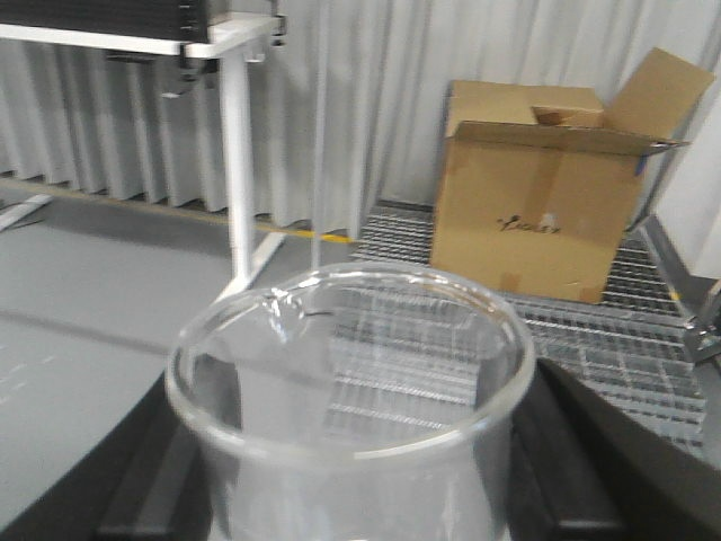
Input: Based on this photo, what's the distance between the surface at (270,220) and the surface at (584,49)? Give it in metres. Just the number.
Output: 1.33
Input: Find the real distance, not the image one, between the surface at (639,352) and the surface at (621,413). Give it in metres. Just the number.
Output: 1.64
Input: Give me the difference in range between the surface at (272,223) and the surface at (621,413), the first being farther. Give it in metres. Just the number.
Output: 2.20
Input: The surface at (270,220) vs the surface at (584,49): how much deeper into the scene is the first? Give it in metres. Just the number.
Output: 0.43
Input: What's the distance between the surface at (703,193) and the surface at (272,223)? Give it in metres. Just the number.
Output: 1.62
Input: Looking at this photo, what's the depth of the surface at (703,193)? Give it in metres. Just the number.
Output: 2.00
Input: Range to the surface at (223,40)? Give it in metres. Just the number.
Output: 1.36
